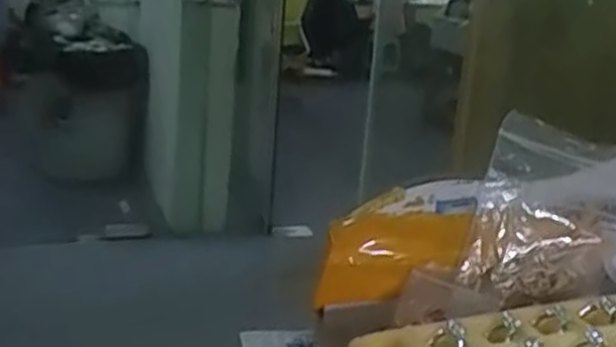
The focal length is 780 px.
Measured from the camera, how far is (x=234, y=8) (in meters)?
2.86

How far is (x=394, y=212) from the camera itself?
16.00 inches

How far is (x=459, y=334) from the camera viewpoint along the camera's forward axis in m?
0.34

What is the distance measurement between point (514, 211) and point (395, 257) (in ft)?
0.22

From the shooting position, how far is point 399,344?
1.124 feet

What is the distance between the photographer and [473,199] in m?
0.41

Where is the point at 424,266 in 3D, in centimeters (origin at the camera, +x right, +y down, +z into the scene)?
(6.3, 5.0, 41.5)

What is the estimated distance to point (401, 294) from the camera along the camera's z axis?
0.41 meters

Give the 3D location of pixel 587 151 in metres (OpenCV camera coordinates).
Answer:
(0.155, -0.012, 0.428)

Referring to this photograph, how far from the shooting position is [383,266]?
16.32 inches

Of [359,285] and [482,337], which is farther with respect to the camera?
[359,285]

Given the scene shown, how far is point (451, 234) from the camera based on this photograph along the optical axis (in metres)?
0.41

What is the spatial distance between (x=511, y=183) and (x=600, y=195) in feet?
0.19

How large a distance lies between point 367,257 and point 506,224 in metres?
0.07

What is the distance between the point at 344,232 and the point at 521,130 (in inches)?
4.29

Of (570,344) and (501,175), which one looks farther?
(501,175)

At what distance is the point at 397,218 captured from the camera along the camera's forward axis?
1.331ft

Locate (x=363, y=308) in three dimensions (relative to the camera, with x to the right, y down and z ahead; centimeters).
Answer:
(3.0, 7.3, 42.2)

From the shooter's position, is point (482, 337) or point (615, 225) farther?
point (615, 225)

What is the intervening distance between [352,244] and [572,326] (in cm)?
11.7
